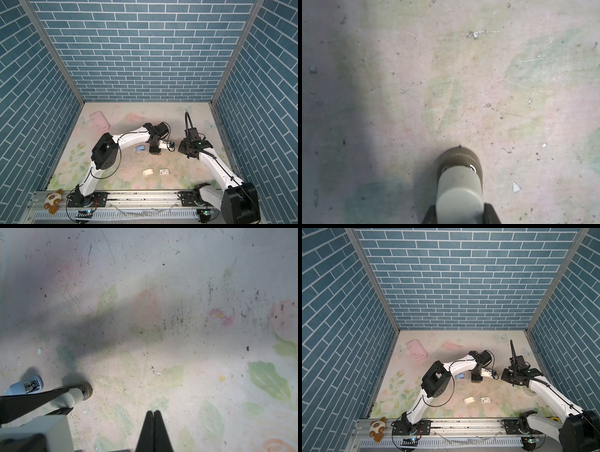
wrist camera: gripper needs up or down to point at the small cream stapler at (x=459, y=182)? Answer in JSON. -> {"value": "up"}
